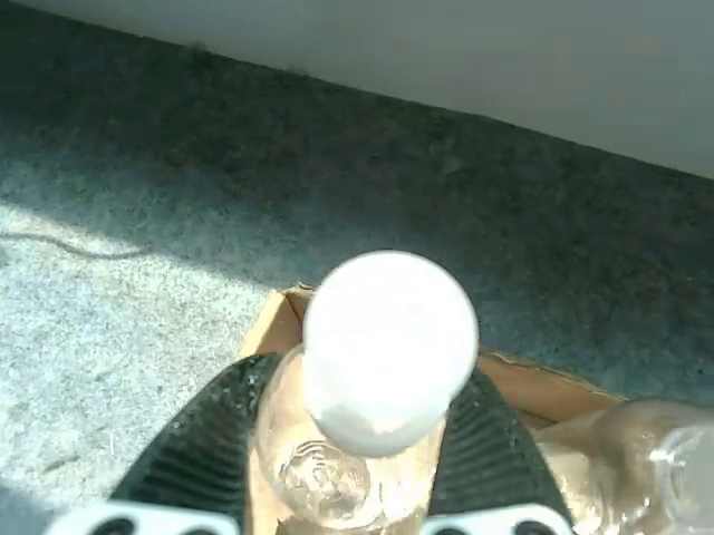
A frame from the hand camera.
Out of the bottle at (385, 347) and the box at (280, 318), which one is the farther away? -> box
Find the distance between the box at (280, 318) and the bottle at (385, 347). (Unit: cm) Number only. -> 10.0
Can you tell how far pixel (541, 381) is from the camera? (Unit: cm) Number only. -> 17.2
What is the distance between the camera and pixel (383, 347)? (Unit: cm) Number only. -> 8.7
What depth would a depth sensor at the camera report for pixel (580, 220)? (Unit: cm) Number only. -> 24.0
